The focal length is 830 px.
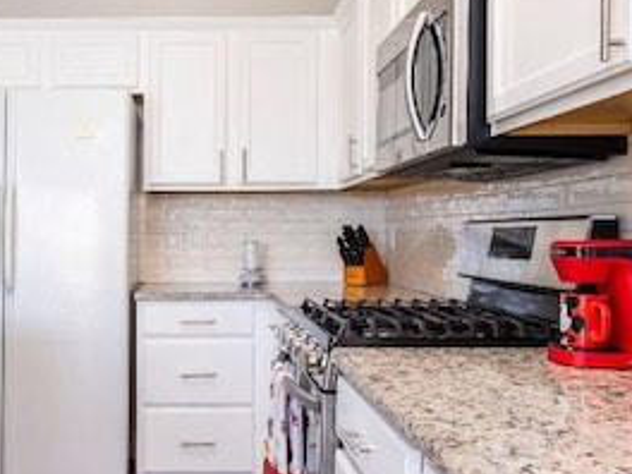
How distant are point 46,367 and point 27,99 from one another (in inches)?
43.0

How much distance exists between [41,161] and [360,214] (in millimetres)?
1611

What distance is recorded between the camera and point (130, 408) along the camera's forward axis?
3.53 m

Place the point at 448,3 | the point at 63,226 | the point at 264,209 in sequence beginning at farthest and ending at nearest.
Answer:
1. the point at 264,209
2. the point at 63,226
3. the point at 448,3

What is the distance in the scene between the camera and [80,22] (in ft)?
11.9

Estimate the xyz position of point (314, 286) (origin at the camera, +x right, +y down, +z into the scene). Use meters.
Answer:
(-0.01, 0.23, 3.89)

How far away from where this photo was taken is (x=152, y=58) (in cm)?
369

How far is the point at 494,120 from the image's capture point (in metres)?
1.77

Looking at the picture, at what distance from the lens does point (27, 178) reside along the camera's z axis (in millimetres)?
3267

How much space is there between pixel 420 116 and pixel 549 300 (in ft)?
1.83

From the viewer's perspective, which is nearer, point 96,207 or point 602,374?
point 602,374

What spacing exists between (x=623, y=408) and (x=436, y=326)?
735 millimetres

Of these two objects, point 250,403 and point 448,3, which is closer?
point 448,3

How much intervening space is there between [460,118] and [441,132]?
4.7 inches

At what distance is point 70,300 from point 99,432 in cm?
55

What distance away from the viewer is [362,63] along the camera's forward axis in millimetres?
3156

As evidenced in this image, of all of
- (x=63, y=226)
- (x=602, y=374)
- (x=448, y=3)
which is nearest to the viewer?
(x=602, y=374)

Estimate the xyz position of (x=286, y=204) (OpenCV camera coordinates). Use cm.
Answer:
(-16, -16, 410)

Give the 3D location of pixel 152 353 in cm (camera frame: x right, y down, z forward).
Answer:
(-69, 49, 340)

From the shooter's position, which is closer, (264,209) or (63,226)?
(63,226)

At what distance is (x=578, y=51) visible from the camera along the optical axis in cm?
133

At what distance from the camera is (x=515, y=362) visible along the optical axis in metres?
1.60

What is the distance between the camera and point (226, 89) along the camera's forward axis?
12.2 feet
